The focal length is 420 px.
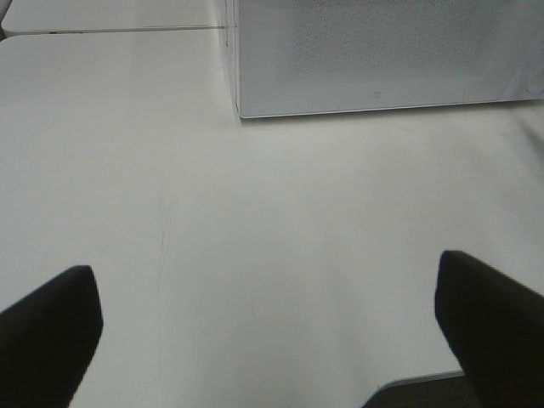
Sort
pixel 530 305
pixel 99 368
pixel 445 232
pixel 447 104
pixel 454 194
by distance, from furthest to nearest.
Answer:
pixel 447 104, pixel 454 194, pixel 445 232, pixel 99 368, pixel 530 305

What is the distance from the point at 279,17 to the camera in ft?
1.377

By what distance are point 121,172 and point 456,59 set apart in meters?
0.411

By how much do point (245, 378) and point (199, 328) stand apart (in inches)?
2.26

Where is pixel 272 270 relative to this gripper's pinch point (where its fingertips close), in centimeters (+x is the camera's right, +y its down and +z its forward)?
(0.2, 5.0, 28.0)

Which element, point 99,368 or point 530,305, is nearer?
point 530,305

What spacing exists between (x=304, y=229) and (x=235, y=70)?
19.5 cm

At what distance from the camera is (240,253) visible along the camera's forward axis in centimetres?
41.2

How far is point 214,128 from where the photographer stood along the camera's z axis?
0.526 metres

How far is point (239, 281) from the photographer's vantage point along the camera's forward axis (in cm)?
39.3

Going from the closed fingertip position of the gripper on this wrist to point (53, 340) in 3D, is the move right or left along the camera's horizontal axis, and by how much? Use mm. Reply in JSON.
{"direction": "left", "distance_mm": 50}

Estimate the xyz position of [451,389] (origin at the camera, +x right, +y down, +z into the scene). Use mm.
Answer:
(147, 165, 343)

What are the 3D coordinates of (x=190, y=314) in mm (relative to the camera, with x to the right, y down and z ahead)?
(-70, 114, 370)

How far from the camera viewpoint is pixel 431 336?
1.203ft

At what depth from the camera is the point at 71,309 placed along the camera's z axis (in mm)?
105

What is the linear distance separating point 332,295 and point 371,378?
2.96 inches

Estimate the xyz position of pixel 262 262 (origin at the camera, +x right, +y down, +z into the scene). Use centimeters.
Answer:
(-0.8, 7.5, 40.7)

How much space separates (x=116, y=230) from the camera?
424mm

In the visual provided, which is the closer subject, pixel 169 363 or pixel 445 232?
pixel 169 363

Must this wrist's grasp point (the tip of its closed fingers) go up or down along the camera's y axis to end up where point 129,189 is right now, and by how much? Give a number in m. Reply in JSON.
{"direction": "up", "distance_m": 0.028}

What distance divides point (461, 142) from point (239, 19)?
1.019 feet

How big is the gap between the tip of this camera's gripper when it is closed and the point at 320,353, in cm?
26.0

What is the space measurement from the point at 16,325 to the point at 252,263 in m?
0.325

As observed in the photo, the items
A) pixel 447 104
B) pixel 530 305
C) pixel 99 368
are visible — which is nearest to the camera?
pixel 530 305

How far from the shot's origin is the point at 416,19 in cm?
45.1

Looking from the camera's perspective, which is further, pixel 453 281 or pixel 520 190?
pixel 520 190

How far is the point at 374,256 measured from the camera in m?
0.415
